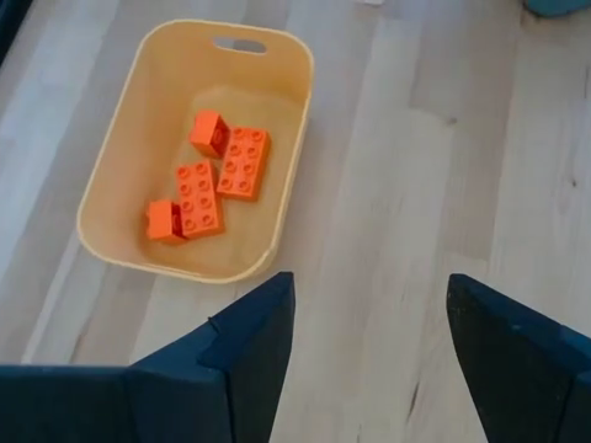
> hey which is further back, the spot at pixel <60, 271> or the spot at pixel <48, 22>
the spot at pixel <48, 22>
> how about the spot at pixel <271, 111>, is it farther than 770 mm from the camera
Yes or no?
no
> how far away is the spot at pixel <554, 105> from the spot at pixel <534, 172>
roughly 76 mm
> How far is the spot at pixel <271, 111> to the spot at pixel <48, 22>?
roughly 278 mm
